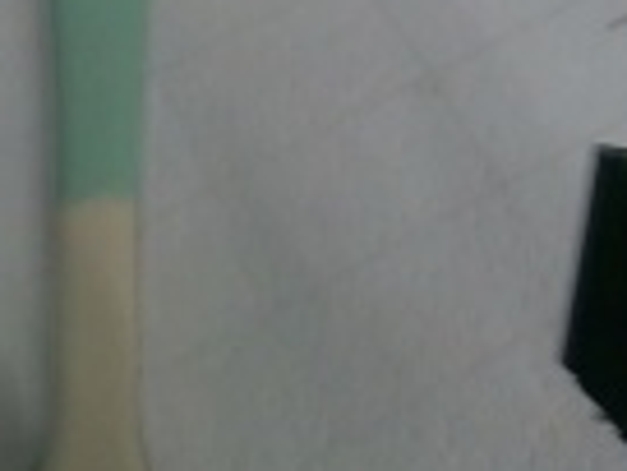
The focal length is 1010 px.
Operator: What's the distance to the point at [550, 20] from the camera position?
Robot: Looks like 16.5 cm.
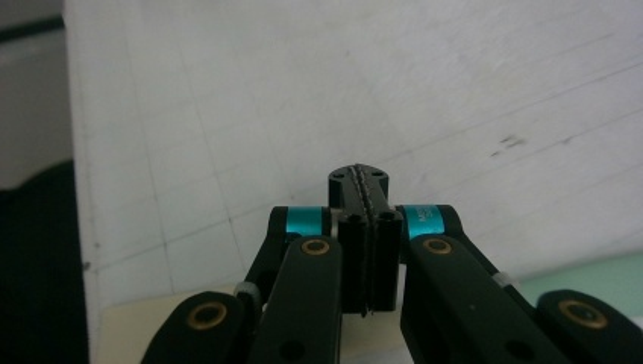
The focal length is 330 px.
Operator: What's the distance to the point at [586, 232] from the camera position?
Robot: Looks like 11.1 cm.
